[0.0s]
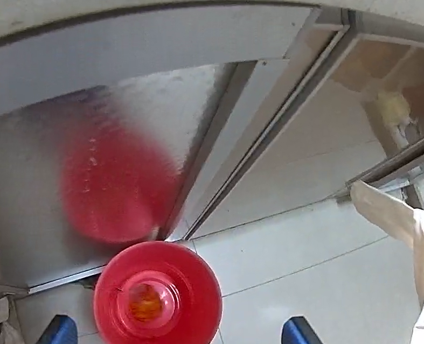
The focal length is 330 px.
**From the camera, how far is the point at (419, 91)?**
~27.6 centimeters.

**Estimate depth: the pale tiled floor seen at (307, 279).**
~84.1 centimeters.

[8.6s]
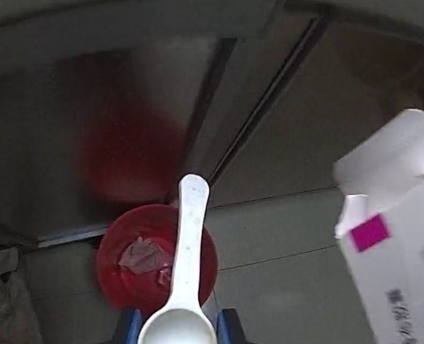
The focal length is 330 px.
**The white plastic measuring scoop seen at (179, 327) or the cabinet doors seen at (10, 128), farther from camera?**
The cabinet doors.

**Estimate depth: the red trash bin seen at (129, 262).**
~72.8 centimeters.

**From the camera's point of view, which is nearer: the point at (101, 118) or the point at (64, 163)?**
The point at (101, 118).

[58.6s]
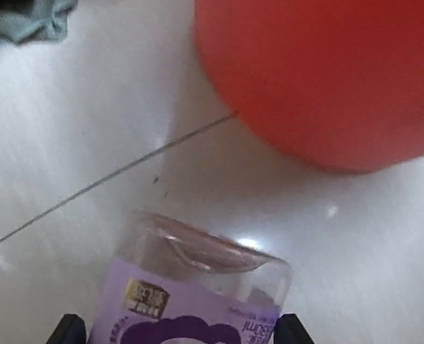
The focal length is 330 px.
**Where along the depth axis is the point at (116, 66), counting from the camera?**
~15.3 centimeters.

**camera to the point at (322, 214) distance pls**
~14.5 centimeters.

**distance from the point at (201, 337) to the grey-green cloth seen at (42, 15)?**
~17.8 centimeters.

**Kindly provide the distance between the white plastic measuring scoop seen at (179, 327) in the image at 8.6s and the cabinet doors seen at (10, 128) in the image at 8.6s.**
~22.5 centimeters.

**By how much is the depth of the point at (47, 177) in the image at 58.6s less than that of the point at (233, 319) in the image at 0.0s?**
62.1 centimeters.

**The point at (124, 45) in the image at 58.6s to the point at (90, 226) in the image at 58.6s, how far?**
~9.3 centimeters.

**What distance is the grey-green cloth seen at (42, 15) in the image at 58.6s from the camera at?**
~15.3 centimeters.

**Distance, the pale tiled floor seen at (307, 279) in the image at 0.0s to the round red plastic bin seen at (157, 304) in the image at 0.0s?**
~42.2 centimeters.

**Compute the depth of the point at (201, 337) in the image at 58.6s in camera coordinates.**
~8.5 centimeters.

